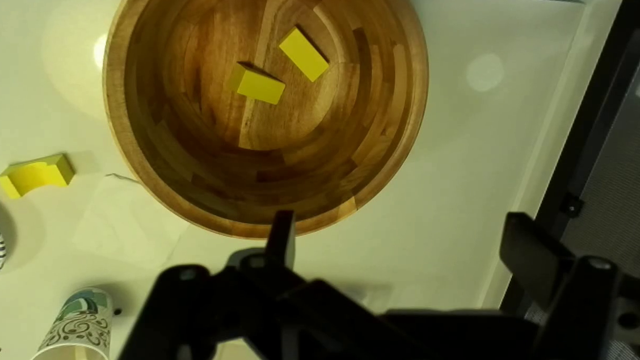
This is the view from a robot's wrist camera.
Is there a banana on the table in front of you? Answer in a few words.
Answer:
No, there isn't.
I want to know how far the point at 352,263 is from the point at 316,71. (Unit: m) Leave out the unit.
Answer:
0.346
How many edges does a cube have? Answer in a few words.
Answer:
Twelve edges
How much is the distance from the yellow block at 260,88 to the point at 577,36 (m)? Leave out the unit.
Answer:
0.479
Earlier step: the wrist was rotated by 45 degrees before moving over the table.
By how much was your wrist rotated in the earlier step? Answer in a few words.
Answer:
45 degrees
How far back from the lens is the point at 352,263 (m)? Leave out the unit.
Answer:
0.668
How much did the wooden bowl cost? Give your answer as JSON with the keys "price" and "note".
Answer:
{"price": null, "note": "The price can't be told from the photo."}
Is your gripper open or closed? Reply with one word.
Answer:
Open
